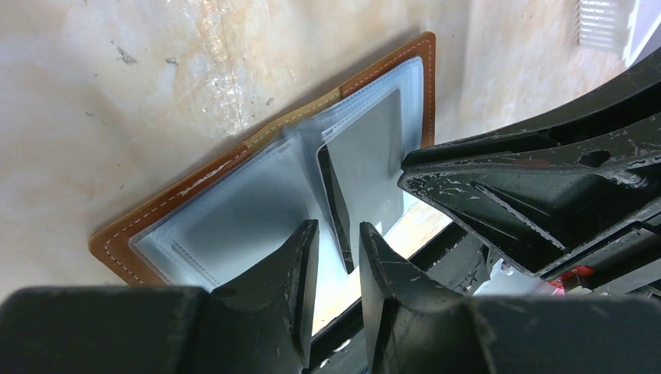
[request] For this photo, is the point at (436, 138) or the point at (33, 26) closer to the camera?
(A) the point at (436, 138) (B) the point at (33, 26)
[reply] B
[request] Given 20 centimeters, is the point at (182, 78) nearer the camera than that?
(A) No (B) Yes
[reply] B
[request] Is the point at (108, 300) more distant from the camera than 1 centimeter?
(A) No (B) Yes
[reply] B
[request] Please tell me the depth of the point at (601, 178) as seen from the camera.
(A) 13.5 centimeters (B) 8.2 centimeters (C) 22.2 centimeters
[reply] A
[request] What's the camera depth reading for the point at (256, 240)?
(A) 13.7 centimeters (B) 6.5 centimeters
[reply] A
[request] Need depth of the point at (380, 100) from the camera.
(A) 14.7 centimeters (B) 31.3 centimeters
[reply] A
